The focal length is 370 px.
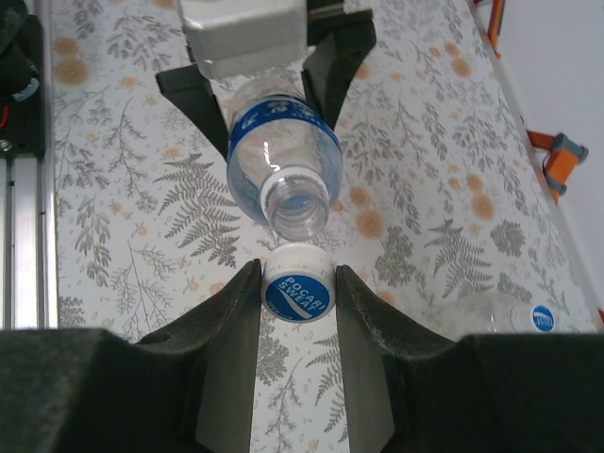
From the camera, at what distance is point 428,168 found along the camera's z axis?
0.566 meters

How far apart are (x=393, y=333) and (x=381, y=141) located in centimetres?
51.3

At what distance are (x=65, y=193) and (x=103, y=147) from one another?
7.1 centimetres

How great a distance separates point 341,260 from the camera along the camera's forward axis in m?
0.485

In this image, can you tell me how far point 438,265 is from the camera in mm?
518

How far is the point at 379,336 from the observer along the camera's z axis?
0.078 meters

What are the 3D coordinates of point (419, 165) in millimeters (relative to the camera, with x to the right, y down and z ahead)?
(176, -90, 563)

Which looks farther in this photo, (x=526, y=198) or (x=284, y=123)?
(x=526, y=198)

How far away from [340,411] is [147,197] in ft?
1.116

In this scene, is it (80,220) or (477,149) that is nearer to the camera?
(80,220)

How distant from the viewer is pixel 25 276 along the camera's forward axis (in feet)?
1.282

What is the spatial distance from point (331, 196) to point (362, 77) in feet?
1.516

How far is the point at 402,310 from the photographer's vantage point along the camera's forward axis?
0.484 meters

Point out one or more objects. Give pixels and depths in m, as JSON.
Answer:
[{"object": "bottle", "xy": [283, 156], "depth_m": 0.174}, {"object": "cap", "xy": [297, 294], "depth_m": 0.139}]

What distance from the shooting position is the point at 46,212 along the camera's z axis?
41.6cm

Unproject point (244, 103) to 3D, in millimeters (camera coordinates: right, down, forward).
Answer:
(-36, -74, 225)

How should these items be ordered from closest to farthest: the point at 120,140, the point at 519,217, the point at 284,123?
the point at 284,123, the point at 120,140, the point at 519,217

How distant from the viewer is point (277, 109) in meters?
0.189
